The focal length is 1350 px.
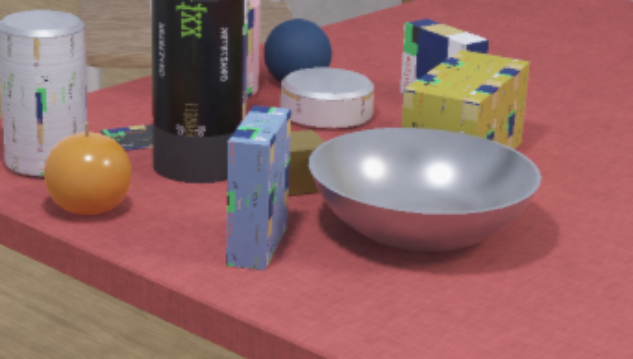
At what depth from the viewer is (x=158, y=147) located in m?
1.091

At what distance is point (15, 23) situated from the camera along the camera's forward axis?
105.1 centimetres

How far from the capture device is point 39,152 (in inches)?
42.05

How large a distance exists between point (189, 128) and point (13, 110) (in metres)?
0.137

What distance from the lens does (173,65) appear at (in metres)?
1.053

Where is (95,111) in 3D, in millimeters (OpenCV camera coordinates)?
(-201, -61, 1233)

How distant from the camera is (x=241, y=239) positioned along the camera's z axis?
0.936m

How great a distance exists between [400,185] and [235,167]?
0.629 feet

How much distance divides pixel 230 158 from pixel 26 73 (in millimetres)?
219

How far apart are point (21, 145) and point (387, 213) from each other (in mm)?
318

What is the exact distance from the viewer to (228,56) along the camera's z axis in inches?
41.51

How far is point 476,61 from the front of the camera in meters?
1.166

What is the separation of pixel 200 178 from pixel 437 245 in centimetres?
22.8

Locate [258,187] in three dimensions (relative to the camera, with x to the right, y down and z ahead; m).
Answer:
(-0.040, 0.006, 0.920)

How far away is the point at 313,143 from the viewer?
42.04 inches

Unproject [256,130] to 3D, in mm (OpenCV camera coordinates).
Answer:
(-41, -34, 931)

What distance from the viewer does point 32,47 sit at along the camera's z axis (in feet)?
3.397
